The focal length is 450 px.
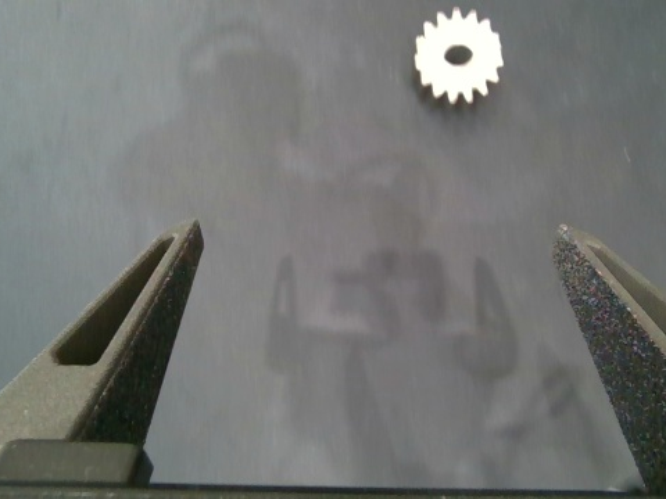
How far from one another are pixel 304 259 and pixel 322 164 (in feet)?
0.177

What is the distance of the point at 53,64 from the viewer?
0.852ft

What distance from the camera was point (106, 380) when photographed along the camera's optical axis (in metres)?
0.074

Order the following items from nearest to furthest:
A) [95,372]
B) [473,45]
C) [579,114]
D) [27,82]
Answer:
1. [95,372]
2. [473,45]
3. [579,114]
4. [27,82]

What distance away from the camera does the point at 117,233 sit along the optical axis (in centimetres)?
25.7

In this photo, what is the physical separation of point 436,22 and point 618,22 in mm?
98

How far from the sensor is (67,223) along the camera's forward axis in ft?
0.850

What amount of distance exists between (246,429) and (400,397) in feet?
0.288

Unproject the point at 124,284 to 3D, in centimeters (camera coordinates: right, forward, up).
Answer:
(-4.4, 9.6, -0.8)

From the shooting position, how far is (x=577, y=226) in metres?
0.240

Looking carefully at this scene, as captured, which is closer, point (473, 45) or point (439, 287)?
point (473, 45)

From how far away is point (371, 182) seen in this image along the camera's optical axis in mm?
248

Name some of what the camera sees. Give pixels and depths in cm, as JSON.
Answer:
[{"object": "gear", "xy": [458, 57], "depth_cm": 22.9}]

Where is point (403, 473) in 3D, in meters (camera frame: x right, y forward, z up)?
(0.039, 0.246, -0.123)

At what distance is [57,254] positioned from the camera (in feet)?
0.851

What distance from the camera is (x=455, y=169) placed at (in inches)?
9.64

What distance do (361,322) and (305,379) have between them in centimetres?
4.4

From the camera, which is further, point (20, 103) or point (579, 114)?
point (20, 103)
